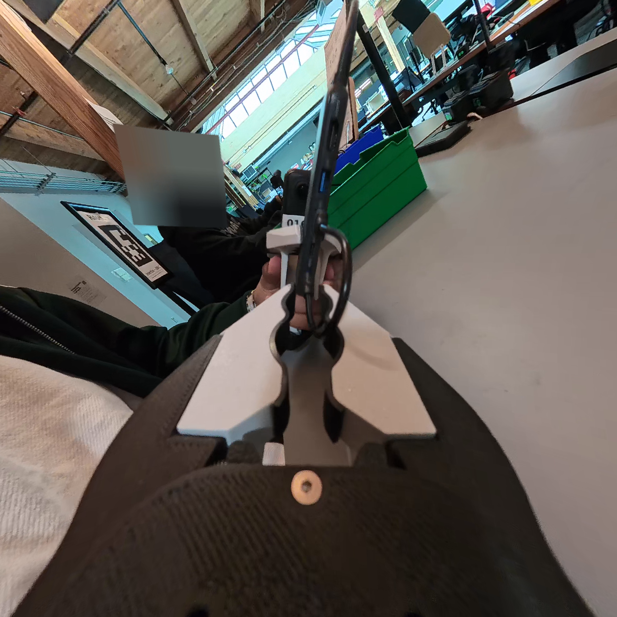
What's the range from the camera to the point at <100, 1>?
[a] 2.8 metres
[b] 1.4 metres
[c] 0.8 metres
a

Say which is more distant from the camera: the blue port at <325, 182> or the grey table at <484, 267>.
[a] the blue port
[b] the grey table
b

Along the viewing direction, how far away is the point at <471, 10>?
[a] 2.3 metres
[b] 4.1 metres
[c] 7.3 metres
b

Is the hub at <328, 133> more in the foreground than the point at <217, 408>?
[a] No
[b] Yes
a

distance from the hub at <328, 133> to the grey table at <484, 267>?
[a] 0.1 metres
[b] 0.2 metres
b

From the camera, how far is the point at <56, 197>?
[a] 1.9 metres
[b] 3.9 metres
b

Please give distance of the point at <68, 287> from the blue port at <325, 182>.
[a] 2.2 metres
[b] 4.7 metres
b

